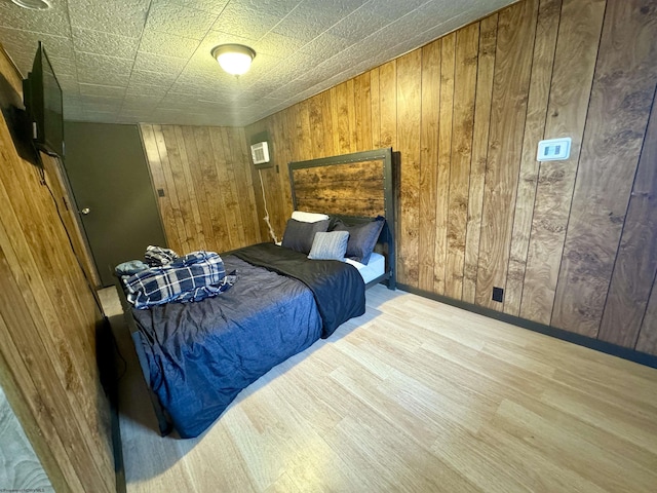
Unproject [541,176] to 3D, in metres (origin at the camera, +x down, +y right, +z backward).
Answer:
(-0.48, 1.44, -1.78)

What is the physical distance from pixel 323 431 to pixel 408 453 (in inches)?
16.5

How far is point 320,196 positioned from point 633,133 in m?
2.52

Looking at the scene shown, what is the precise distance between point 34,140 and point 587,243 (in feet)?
11.2

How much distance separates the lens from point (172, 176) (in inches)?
158

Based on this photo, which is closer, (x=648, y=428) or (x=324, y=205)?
(x=648, y=428)

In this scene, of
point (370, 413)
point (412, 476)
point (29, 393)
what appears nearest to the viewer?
point (29, 393)

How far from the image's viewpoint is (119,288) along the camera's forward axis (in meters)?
2.12

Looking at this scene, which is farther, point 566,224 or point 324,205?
point 324,205

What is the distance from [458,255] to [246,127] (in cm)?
389

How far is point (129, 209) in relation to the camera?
381 cm

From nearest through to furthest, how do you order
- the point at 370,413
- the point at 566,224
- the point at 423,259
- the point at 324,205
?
the point at 370,413 → the point at 566,224 → the point at 423,259 → the point at 324,205

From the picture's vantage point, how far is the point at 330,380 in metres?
1.69

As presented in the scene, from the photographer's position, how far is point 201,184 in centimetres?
427

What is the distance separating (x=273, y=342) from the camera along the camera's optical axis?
1.76 m

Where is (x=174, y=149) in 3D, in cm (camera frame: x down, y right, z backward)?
(-146, -233, -397)

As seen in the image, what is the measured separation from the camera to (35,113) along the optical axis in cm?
140

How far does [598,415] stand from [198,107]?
429 cm

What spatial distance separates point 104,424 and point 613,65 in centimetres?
324

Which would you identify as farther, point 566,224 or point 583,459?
point 566,224

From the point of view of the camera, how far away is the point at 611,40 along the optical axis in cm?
143

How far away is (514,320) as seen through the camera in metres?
2.10

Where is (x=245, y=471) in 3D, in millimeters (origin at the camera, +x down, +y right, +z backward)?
(1029, -377, -1201)
